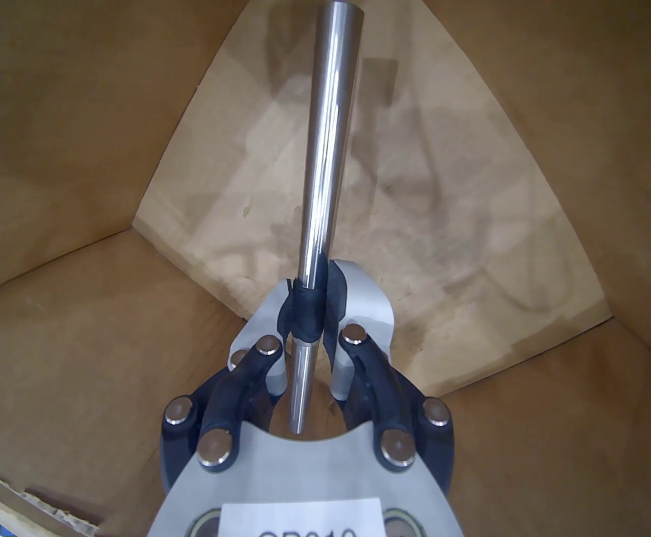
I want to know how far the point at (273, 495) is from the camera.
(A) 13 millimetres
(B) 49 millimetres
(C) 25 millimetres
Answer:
(B) 49 millimetres
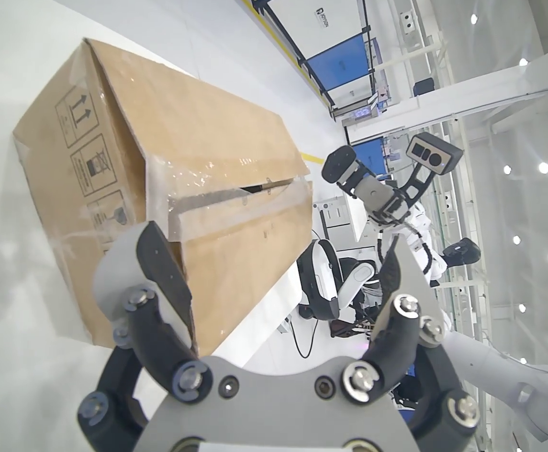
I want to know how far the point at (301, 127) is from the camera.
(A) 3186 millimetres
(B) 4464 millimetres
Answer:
(A) 3186 millimetres
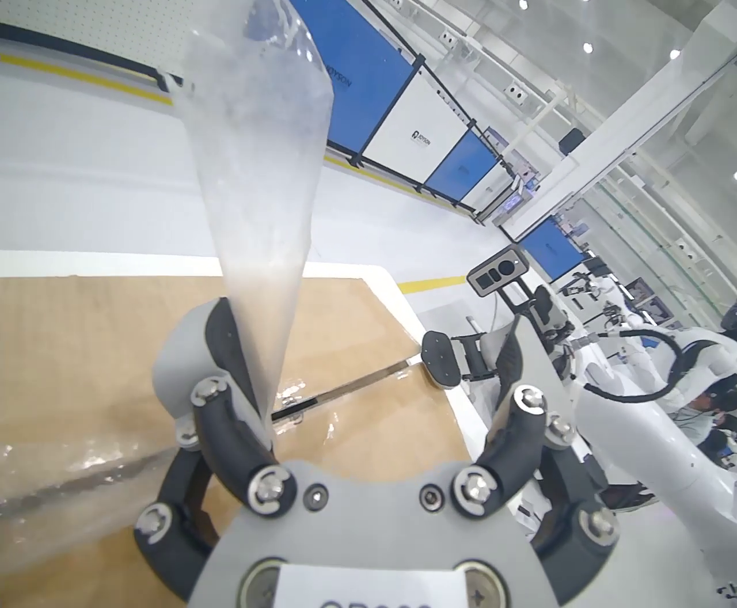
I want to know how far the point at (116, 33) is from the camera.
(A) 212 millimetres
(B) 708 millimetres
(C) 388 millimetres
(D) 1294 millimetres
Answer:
(D) 1294 millimetres
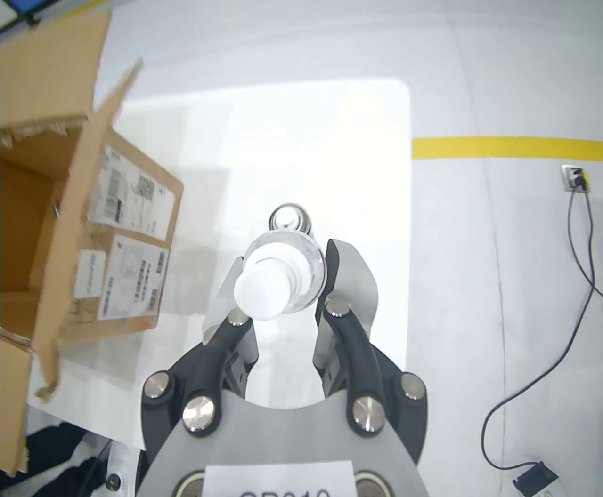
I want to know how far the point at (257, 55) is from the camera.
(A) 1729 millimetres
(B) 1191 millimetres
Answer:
(B) 1191 millimetres
